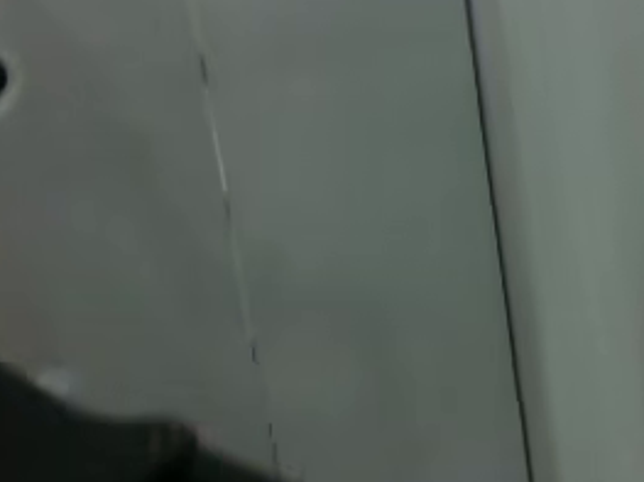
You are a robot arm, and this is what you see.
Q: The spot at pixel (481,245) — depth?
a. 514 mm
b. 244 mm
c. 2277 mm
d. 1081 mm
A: c
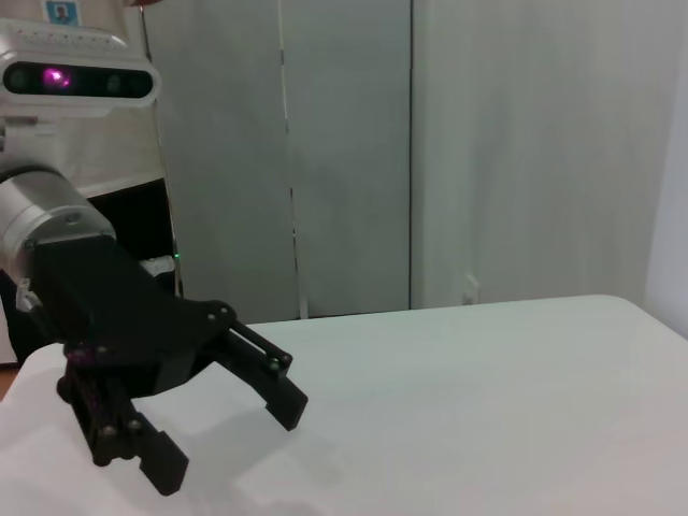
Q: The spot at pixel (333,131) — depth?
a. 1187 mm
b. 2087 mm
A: b
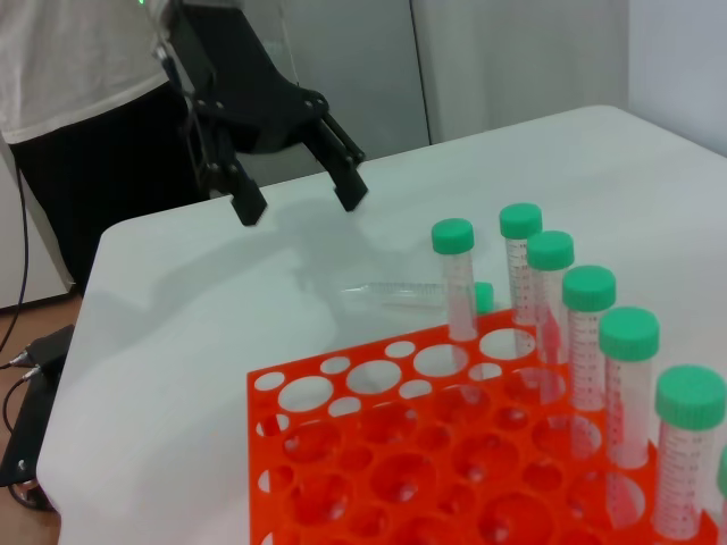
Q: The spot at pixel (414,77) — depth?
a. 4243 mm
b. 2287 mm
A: b
